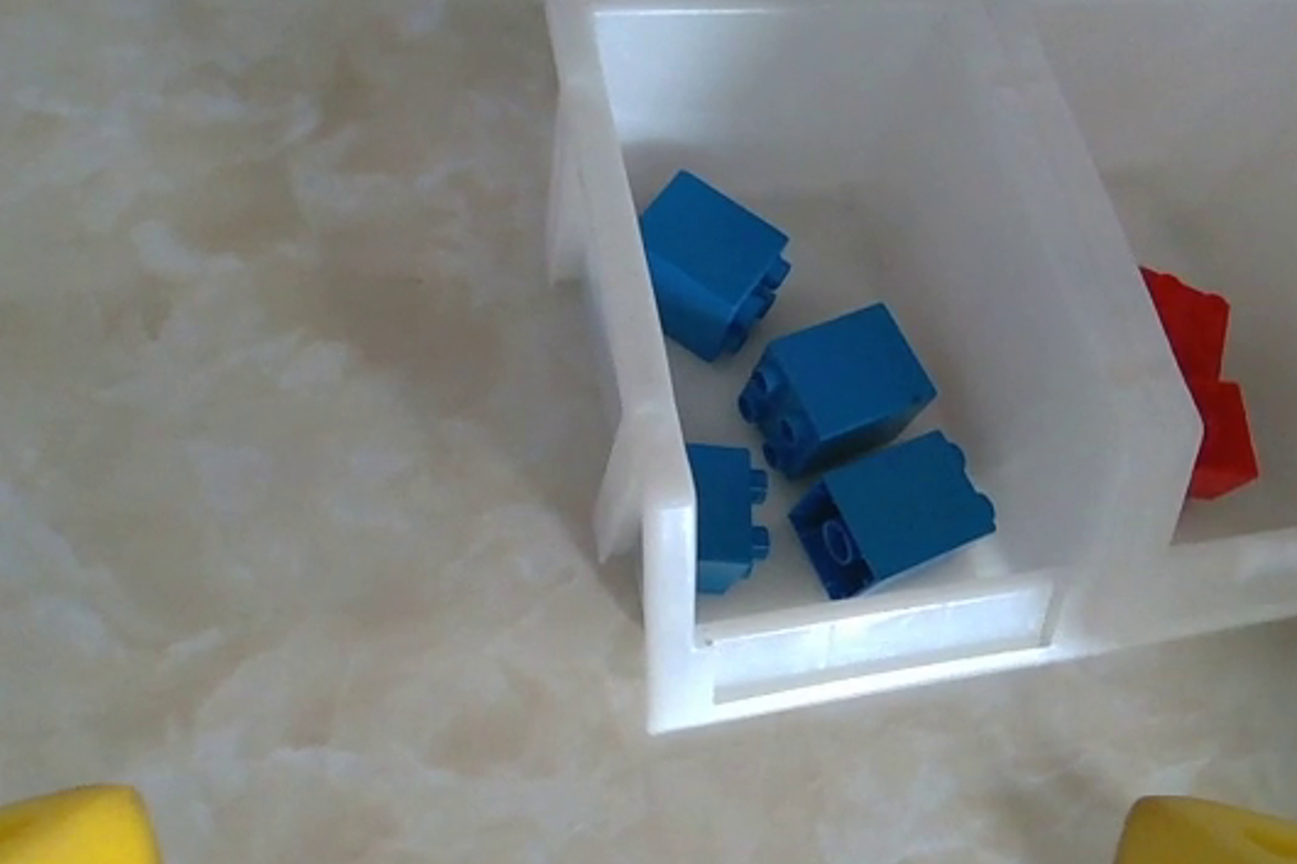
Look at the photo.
From where the picture was taken, the blue brick at pixel (835,385) is about 0.262 meters away.
The object referred to as the blue lego at pixel (896,507) is roughly 0.047 meters long.
To grasp the blue lego at pixel (896,507), the gripper must open about 0.031 meters.
